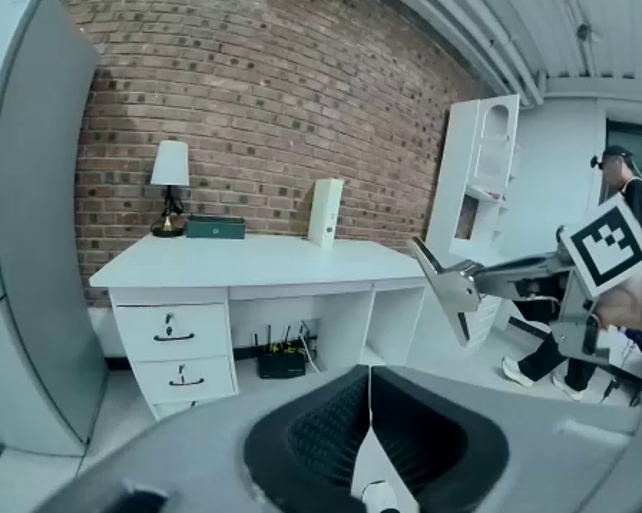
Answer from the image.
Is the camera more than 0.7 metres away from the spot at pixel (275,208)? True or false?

true

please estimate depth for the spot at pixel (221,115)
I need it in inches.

35.5 inches

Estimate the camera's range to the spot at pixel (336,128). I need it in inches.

44.5 inches

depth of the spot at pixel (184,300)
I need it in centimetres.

55.5 centimetres

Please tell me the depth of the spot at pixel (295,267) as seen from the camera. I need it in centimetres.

70.5 centimetres

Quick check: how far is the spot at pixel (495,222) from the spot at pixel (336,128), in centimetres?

170.6 centimetres

